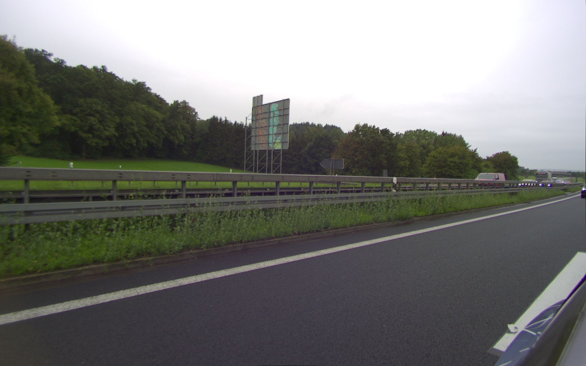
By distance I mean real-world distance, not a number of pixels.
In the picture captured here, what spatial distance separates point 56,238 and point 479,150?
89415mm

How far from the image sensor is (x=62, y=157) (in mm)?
76217

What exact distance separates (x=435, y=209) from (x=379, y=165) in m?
39.1

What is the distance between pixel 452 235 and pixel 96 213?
8.35 metres

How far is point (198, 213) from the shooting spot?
723 centimetres

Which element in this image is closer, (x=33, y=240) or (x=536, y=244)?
(x=33, y=240)

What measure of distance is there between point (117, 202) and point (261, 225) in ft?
10.1

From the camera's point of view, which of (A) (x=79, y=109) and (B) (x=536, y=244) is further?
(A) (x=79, y=109)

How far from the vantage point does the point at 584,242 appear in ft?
25.1

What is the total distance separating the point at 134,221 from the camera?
6.04 m

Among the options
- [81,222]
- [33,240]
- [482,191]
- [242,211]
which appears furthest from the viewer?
[482,191]

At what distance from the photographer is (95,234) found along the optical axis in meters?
5.27

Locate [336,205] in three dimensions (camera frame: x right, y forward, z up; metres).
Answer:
(1.56, 9.87, -0.81)

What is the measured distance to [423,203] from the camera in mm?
12728

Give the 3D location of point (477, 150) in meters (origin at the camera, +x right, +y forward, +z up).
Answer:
(48.16, 77.60, 7.06)

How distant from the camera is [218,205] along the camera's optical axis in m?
6.75

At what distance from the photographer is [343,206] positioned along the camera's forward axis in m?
9.87

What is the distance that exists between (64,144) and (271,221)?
9214 centimetres

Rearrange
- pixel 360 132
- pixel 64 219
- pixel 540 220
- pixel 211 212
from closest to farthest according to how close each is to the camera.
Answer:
pixel 64 219 → pixel 211 212 → pixel 540 220 → pixel 360 132

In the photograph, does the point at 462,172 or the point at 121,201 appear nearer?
the point at 121,201

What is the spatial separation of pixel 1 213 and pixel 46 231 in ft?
2.18

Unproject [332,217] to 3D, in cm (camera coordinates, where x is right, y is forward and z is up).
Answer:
(127, 885, -107)

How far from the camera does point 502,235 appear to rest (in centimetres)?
828
